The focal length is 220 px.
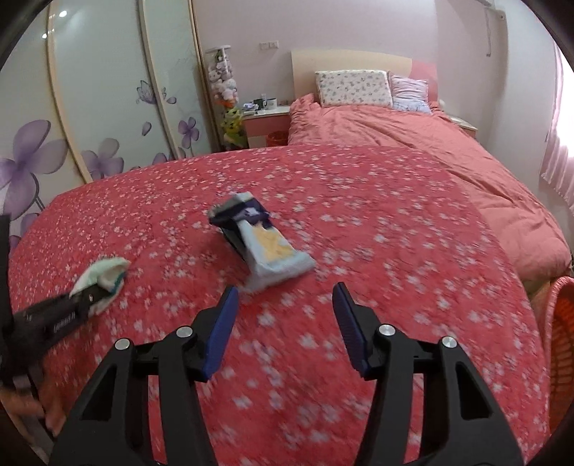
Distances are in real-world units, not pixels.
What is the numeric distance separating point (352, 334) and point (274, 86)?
86.21 inches

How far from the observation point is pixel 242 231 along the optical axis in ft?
0.540

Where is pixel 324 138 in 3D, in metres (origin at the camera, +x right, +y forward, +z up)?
(0.190, 1.054, 0.492)

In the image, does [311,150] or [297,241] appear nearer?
[297,241]

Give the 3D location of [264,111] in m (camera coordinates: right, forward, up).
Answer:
(-0.196, 1.686, 1.047)

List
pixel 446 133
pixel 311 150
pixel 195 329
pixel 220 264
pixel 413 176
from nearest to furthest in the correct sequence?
pixel 195 329, pixel 220 264, pixel 413 176, pixel 311 150, pixel 446 133

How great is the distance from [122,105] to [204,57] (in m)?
1.141

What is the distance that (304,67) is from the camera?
1.543m

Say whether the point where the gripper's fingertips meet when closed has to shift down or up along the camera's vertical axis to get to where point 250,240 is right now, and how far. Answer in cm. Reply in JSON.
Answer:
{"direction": "up", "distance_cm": 3.2}

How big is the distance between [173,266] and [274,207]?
127 mm

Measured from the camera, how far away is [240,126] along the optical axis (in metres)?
1.866

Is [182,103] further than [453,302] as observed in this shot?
Yes

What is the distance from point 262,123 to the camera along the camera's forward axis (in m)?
1.700

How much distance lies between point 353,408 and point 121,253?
0.283 m

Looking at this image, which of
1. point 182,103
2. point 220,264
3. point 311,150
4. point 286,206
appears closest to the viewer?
point 220,264

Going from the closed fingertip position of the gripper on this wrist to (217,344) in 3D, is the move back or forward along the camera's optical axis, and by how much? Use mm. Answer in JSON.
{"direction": "back", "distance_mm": 52}

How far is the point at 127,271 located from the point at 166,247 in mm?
55

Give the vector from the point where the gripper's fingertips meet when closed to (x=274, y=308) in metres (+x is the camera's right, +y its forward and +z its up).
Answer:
(-0.010, 0.030, -0.019)

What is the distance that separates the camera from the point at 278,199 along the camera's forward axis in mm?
259

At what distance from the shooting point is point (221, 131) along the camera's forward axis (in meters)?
2.028

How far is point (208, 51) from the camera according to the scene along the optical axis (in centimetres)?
141.3

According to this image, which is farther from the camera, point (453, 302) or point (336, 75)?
point (336, 75)

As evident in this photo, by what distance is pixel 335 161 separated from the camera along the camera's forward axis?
321mm

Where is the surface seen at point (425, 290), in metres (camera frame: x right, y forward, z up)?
(0.115, 0.154, -0.046)

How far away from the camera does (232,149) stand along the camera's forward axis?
6.667ft

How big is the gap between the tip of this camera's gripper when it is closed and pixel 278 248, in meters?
0.050

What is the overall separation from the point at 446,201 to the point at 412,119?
60.19 inches
